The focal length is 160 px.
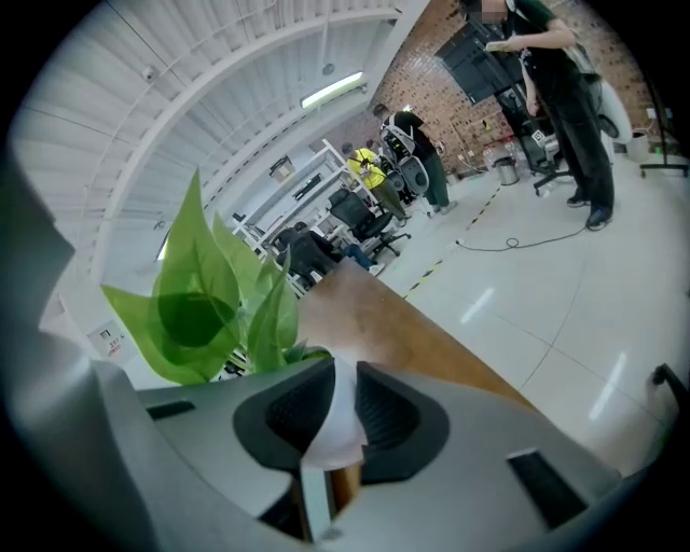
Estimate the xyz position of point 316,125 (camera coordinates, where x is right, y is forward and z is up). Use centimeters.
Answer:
(-60.1, 266.6, 310.3)

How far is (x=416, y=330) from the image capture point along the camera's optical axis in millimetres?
207

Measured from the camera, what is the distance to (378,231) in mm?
2056

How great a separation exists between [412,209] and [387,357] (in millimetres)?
3529

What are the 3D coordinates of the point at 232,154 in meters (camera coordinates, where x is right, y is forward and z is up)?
(-1.984, 2.133, 2.105)

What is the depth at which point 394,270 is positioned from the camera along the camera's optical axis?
1.917 meters

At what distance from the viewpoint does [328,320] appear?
0.412 metres

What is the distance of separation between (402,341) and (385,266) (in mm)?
1976

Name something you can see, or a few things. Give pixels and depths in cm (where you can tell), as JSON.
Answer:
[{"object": "white pot", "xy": [340, 417], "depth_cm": 17.2}, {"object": "leaves", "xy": [205, 303]}]

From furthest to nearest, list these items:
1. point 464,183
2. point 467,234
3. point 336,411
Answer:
point 464,183, point 467,234, point 336,411

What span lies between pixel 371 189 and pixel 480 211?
176.3 cm

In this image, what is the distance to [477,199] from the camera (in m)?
1.735

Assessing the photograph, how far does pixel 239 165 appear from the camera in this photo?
7.600ft

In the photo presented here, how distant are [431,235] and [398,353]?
6.863 feet

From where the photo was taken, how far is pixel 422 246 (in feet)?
6.167

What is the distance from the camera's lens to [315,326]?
17.18 inches

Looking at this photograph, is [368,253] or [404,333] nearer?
[404,333]

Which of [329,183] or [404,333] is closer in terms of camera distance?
[404,333]
